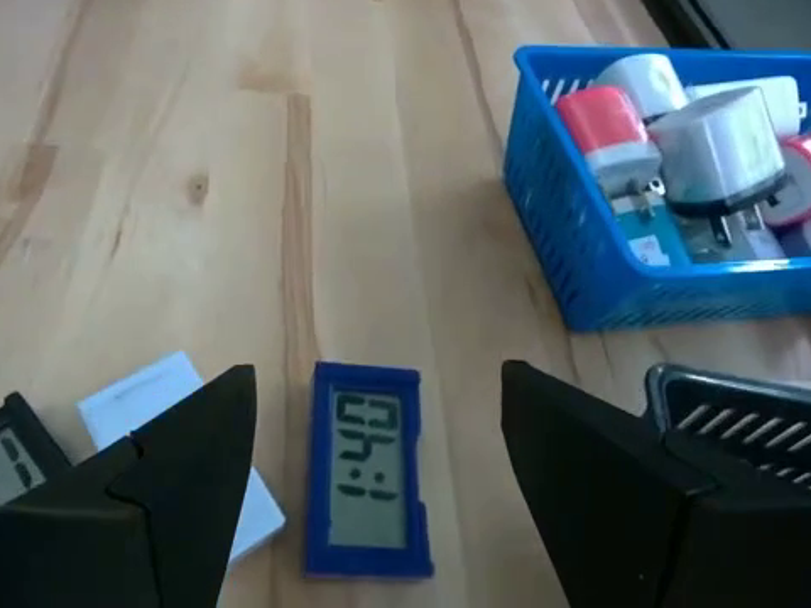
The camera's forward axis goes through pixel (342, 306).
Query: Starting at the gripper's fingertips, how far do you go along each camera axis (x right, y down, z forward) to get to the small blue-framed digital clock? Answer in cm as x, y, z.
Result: (-0.2, 3.1, 5.4)
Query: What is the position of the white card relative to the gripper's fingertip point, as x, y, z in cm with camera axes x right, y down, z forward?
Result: (-6.9, 1.0, 5.3)
